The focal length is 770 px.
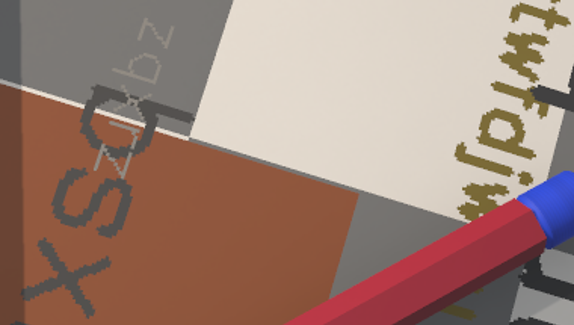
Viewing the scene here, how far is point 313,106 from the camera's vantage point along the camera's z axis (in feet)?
0.410

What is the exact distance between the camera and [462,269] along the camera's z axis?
114mm

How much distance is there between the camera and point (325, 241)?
12.2 cm

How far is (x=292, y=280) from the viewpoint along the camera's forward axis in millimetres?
121

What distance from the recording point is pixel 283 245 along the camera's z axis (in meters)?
0.122
